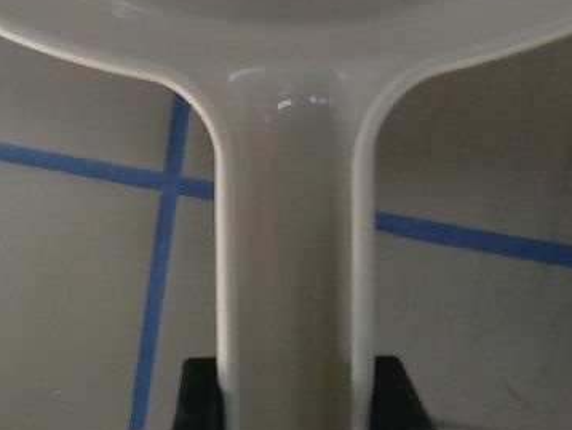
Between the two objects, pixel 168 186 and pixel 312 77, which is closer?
pixel 312 77

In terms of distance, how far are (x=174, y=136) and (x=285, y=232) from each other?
0.848ft

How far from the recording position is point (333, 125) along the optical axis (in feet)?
0.491

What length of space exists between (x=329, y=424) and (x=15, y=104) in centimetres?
33.1

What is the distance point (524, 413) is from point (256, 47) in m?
0.276

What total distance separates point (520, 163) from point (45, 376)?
0.284m

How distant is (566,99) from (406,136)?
74 millimetres

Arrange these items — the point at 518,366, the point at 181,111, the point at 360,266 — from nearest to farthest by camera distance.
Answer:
the point at 360,266 < the point at 518,366 < the point at 181,111

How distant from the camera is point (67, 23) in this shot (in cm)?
16.0

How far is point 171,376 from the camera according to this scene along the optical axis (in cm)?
40.9

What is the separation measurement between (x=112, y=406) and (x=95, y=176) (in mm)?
131

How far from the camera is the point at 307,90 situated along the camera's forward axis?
15.1 centimetres

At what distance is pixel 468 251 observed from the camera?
0.370 m

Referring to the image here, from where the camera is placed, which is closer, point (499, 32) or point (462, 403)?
point (499, 32)

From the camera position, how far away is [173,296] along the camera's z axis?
405mm

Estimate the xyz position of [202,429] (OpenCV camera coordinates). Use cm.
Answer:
(-1.4, 3.6, 12.6)

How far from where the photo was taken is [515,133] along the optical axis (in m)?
0.360

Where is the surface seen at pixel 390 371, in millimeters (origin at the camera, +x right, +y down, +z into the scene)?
(20, 31, 147)

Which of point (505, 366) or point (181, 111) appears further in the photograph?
point (181, 111)

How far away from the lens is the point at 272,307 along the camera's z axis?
0.491ft

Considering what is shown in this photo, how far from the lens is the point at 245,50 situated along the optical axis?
158 mm

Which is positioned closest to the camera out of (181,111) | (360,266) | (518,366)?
(360,266)

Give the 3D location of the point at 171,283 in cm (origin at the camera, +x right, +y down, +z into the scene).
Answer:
(-6.2, 3.8, 40.5)
